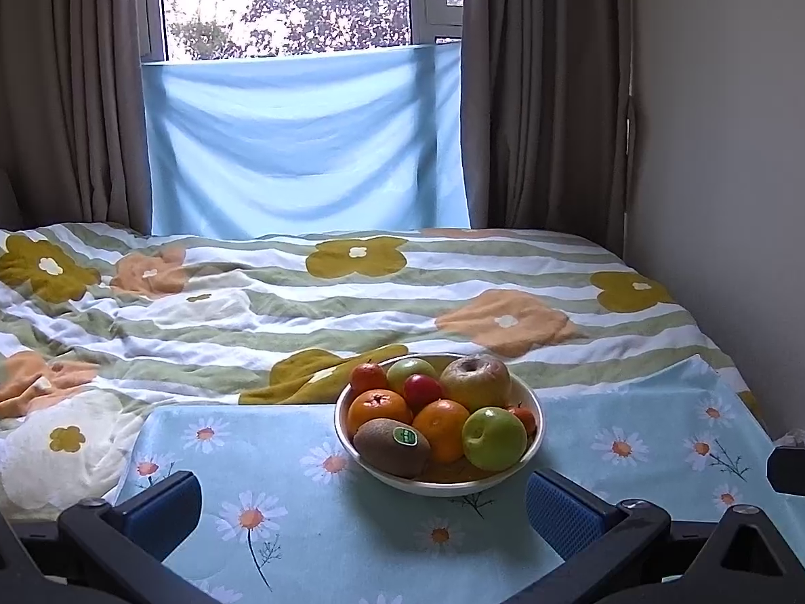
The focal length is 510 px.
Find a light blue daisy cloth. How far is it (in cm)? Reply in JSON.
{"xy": [297, 531], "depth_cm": 40.8}
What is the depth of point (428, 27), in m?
1.429
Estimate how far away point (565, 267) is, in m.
1.277
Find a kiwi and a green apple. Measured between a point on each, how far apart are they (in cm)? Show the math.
Kiwi: at (391, 445), depth: about 40.9 cm
Green apple: at (492, 436), depth: about 39.6 cm
Gap across the image: about 8.2 cm
Depth gap = 40.9 - 39.6 = 1.3 cm
Total distance = sqrt(gap across the image^2 + depth gap^2) = sqrt(8.2^2 + 1.3^2) = 8.3 cm
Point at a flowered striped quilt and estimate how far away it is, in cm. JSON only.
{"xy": [52, 338], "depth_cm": 104.3}
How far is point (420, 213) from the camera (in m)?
1.770
